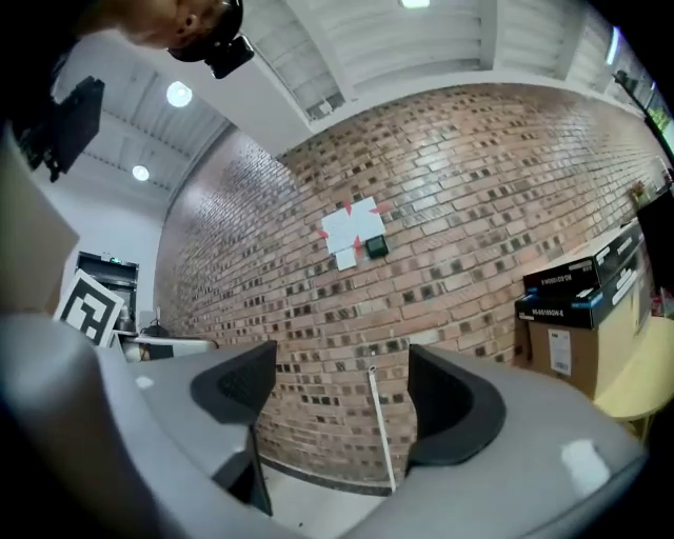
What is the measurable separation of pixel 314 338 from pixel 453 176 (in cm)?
103.8

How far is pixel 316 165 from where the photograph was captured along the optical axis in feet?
3.085

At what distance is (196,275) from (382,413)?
83.88 inches

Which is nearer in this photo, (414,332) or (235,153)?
(414,332)

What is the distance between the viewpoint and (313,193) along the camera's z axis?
35.74 inches

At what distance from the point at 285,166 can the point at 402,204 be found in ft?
3.074

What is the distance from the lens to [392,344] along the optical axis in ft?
1.982

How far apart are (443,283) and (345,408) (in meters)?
0.728

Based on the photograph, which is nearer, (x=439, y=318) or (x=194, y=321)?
(x=439, y=318)

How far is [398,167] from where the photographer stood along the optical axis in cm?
71.4

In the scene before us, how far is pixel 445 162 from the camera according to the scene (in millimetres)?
616

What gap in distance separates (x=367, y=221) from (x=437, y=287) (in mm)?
430

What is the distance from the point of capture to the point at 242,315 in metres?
1.003

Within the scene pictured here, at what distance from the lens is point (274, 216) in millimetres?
1016

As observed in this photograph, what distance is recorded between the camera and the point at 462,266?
0.541 metres

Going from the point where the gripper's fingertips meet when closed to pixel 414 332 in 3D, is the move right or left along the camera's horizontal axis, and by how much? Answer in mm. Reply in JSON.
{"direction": "right", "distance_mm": 309}

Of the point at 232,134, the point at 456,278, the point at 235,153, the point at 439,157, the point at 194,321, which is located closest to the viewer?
the point at 456,278

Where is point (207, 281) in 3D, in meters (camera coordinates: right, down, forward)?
(-1.289, 0.141, 1.310)

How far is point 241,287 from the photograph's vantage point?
3.432ft

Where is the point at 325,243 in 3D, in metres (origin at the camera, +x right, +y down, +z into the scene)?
(-0.067, -0.122, 0.812)

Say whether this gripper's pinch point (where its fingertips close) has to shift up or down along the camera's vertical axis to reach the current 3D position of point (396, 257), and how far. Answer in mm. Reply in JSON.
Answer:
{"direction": "up", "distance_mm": 96}

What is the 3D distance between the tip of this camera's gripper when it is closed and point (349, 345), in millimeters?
646

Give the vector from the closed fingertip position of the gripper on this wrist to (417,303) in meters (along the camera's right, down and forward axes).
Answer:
(0.323, 0.093, 0.487)

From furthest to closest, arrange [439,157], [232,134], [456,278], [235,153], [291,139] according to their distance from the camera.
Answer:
[232,134]
[235,153]
[291,139]
[439,157]
[456,278]

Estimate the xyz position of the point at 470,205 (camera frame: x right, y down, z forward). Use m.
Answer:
(0.573, -0.269, 0.554)

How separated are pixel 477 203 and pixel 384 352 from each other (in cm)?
76.2

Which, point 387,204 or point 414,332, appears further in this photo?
point 387,204
